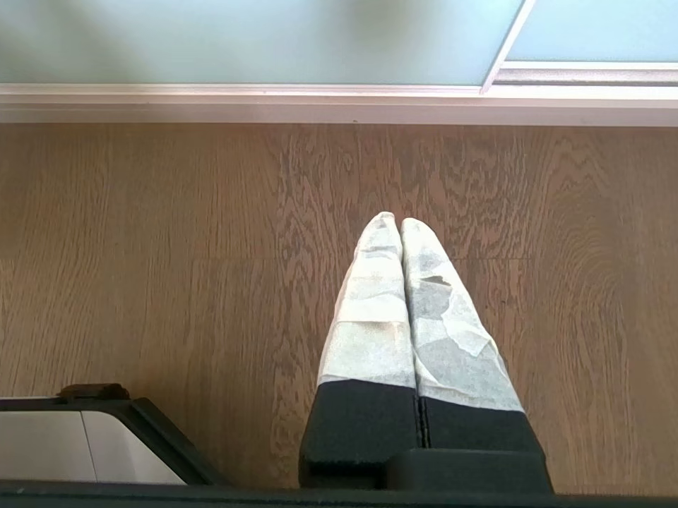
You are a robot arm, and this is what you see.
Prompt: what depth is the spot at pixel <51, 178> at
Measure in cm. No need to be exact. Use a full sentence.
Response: The estimated depth of the spot at pixel <51, 178> from the camera is 74 cm.

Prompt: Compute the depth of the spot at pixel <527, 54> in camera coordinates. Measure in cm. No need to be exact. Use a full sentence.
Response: Along the camera's viewing axis, the spot at pixel <527, 54> is 59 cm out.

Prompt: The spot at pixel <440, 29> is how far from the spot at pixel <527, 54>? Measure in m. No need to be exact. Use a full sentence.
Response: The estimated distance from the spot at pixel <440, 29> to the spot at pixel <527, 54> is 0.13 m.

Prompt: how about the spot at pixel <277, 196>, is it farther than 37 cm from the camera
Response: Yes

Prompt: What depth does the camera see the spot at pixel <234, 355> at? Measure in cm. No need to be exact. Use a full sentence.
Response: In this image, the depth of the spot at pixel <234, 355> is roughly 68 cm.

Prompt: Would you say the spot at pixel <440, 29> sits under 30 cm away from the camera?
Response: No

